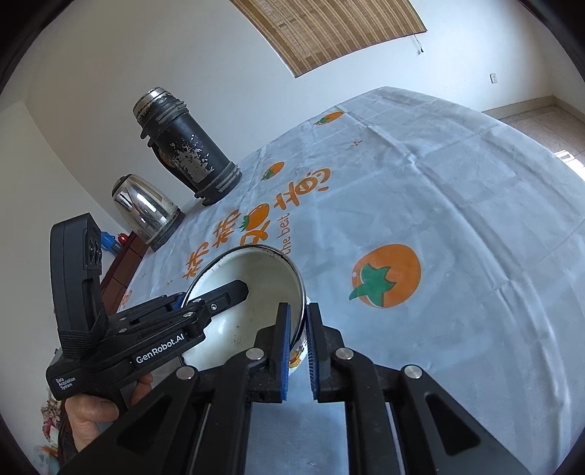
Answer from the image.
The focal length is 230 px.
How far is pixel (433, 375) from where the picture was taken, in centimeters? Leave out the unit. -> 9.3
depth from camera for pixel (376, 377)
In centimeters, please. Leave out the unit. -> 6.4
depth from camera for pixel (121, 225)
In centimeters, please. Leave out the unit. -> 221.7
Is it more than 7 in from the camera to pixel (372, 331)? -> No.
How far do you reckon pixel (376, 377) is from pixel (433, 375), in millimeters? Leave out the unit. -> 63
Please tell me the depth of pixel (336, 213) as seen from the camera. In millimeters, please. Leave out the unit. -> 230
